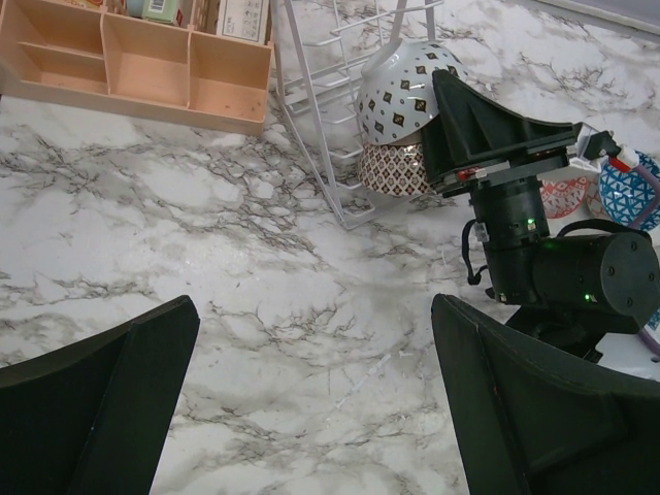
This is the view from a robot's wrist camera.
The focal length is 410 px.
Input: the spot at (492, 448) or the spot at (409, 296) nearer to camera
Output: the spot at (492, 448)
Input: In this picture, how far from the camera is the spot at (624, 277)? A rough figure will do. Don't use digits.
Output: twenty-seven centimetres
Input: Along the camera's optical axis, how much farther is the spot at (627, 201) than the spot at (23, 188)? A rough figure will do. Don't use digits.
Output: thirteen centimetres
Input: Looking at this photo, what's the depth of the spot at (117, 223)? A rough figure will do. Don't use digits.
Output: forty-five centimetres
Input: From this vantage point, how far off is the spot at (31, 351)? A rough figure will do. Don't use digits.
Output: forty-two centimetres
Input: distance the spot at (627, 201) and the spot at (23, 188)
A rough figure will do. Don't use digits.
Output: seventy-six centimetres
